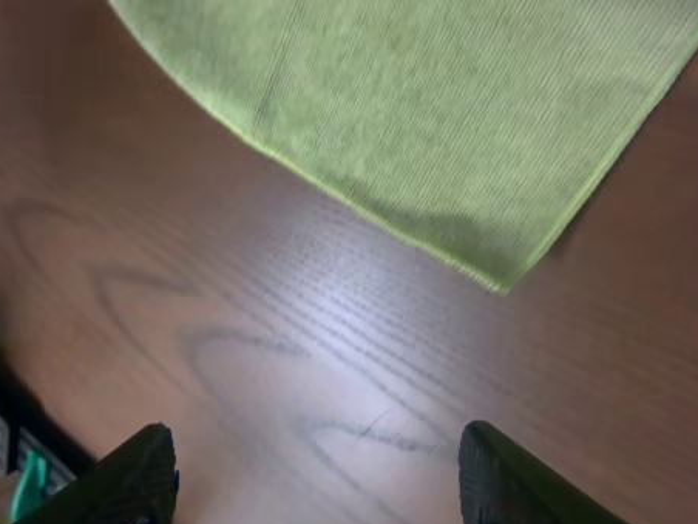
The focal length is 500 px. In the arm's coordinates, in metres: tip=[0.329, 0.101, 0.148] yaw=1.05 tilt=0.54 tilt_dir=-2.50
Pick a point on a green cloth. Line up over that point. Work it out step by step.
Green cloth: pixel (456, 108)
Spot straight below the gripper: (482, 285)
Error right in the picture ≈ -0.017 m
Error up in the picture ≈ 0.080 m
Picture right, in the arm's axes = (cos(yaw), sin(yaw)) = (cos(1.05), sin(1.05)) = (0.498, 0.867)
Picture up, in the arm's axes = (-sin(yaw), cos(yaw)) = (-0.867, 0.498)
Move = error right * picture right + error up * picture up = -0.017 * (0.498, 0.867) + 0.080 * (-0.867, 0.498) = (-0.078, 0.025) m
Target = tip + move = (0.329, 0.101) + (-0.078, 0.025) = (0.251, 0.126) m
Distance to move = sqrt((-0.078)^2 + 0.025^2) = 0.082 m
Lined up already (within 0.02 m)? 0.082 >= 0.02, so no
